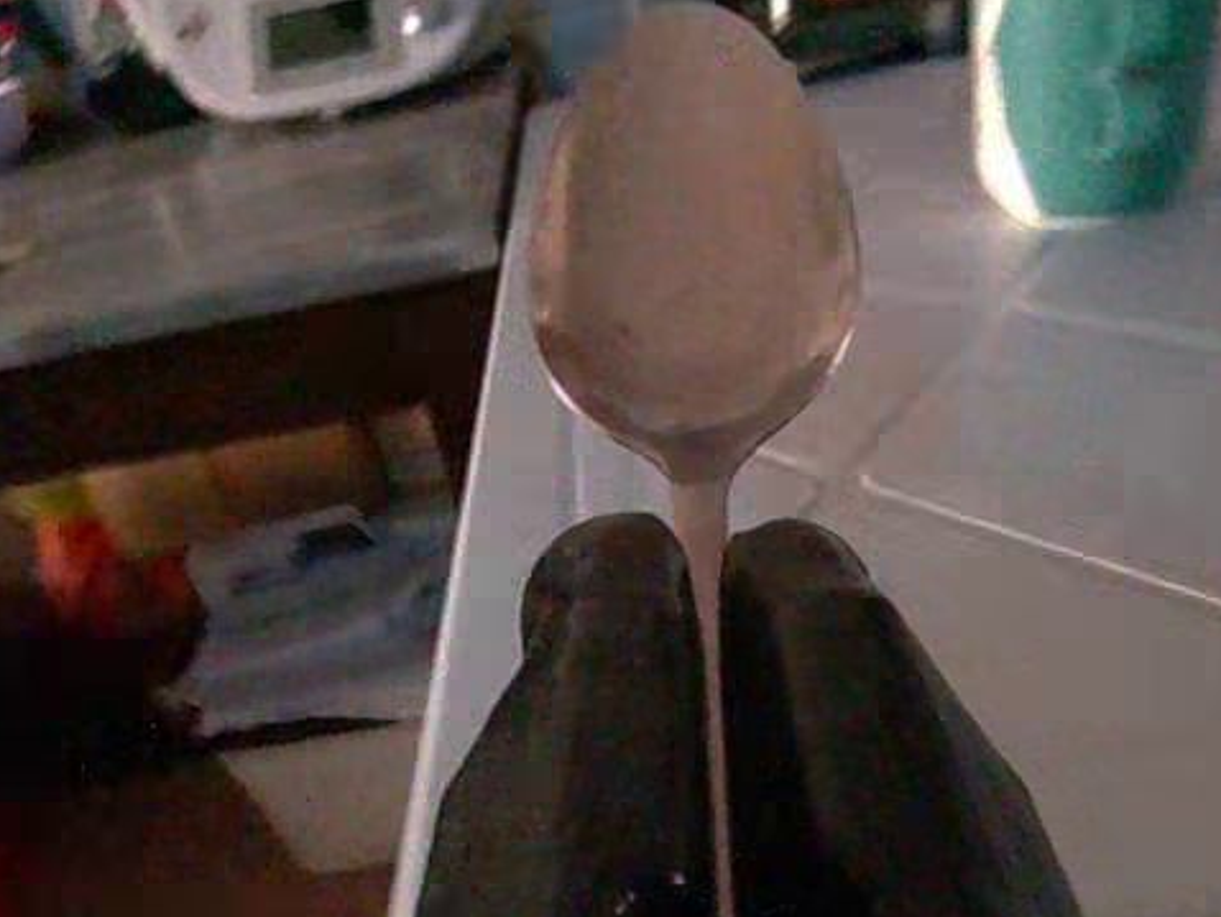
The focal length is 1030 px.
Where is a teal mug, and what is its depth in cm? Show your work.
Position in the image: (1086, 60)
Edge pixels: (974, 65), (1209, 65)
Size in the image = 1209 - 974 = 235 px
True size ≈ 7.3 cm
Depth = focal length · true size / size in the image = 1030 · 7.3 / 235 = 32.0 cm
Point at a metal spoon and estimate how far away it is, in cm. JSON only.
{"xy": [696, 251], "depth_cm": 11.9}
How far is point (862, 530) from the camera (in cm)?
22.7
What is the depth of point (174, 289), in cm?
53.0
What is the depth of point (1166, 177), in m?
0.338
